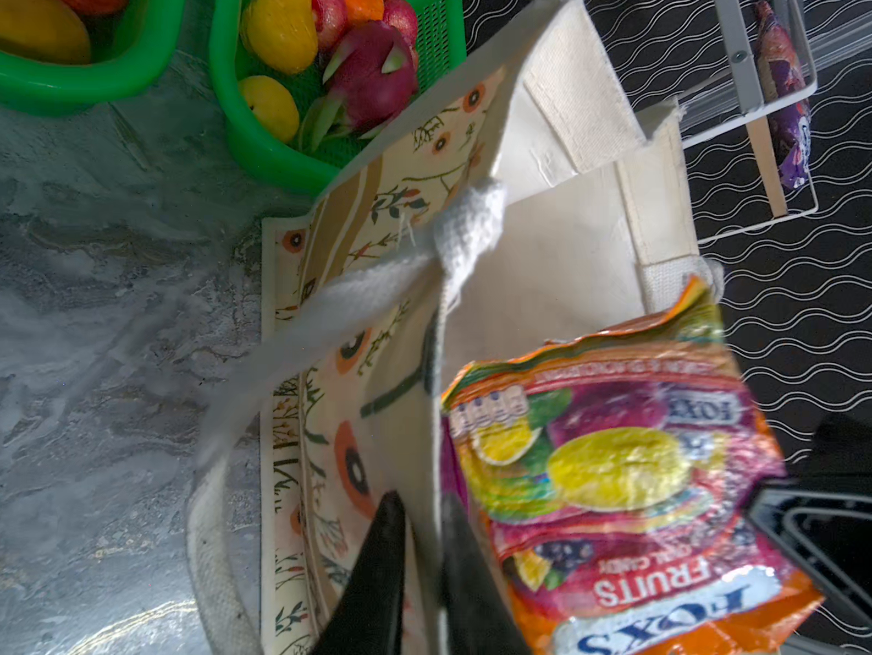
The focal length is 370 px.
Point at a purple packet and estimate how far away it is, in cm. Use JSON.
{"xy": [775, 53], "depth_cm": 24.7}
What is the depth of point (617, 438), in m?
0.145
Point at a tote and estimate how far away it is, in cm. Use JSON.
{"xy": [529, 176], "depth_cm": 18.4}
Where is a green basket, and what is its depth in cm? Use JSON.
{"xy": [298, 172], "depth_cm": 28.0}
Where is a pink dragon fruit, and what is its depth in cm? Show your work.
Position in the image: (368, 78)
Edge pixels: (337, 136), (398, 31)
Size in the image = √((398 − 337)² + (136 − 31)²) = 121 px
Real size ≈ 11.7 cm
Distance from the camera = focal length × real size / size in the image = 370 × 11.7 / 121 = 35.8 cm
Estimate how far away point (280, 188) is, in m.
0.356
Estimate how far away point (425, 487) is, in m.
0.077
